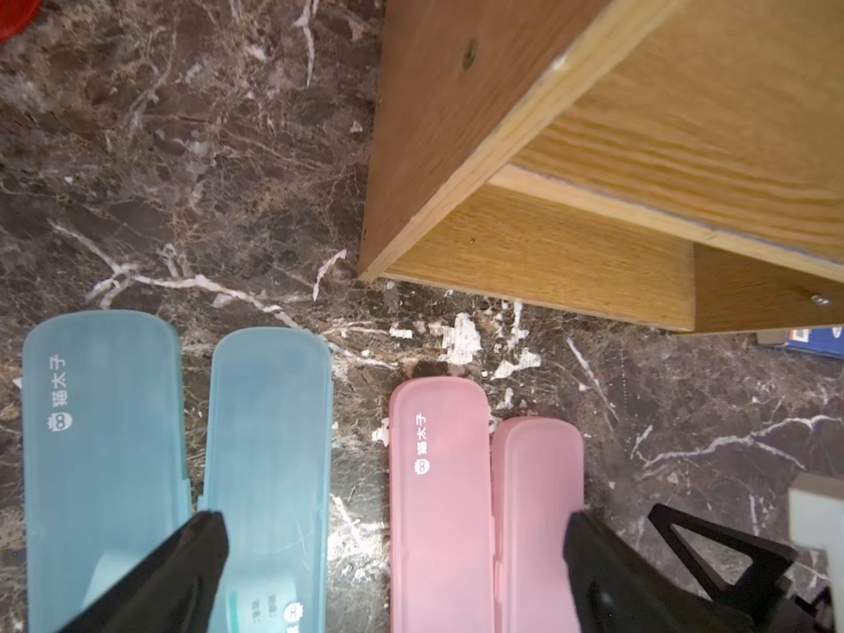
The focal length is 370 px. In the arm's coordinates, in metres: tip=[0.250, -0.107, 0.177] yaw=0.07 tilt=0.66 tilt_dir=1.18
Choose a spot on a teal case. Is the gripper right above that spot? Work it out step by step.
Teal case: at (269, 440)
Going straight down, the gripper lands at: (317, 435)
Error right in the picture ≈ -0.030 m
Error up in the picture ≈ -0.001 m
Picture right, in the arm's axes = (cos(yaw), sin(yaw)) = (cos(0.07), sin(0.07)) = (0.998, 0.070)
Picture up, in the arm's axes = (-sin(yaw), cos(yaw)) = (-0.070, 0.998)
Move = error right × picture right + error up × picture up = -0.030 × (0.998, 0.070) + (-0.001) × (-0.070, 0.998) = (-0.030, -0.003) m
New position = tip + move = (0.250, -0.107) + (-0.030, -0.003) = (0.220, -0.110) m
Distance to move = √((-0.030)² + (-0.003)²) = 0.030 m
Lined up (within 0.02 m)? 0.030 ≥ 0.02, so no
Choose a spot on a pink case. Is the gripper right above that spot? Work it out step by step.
Pink case: at (439, 408)
Going straight down, the gripper lands at: (317, 435)
Error right in the picture ≈ 0.085 m
Error up in the picture ≈ 0.013 m
Picture right, in the arm's axes = (cos(yaw), sin(yaw)) = (cos(0.07), sin(0.07)) = (0.998, 0.070)
Picture up, in the arm's axes = (-sin(yaw), cos(yaw)) = (-0.070, 0.998)
Move = error right × picture right + error up × picture up = 0.085 × (0.998, 0.070) + 0.013 × (-0.070, 0.998) = (0.084, 0.019) m
New position = tip + move = (0.250, -0.107) + (0.084, 0.019) = (0.334, -0.088) m
Distance to move = √(0.084² + 0.019²) = 0.086 m
Lined up (within 0.02 m)? 0.086 ≥ 0.02, so no
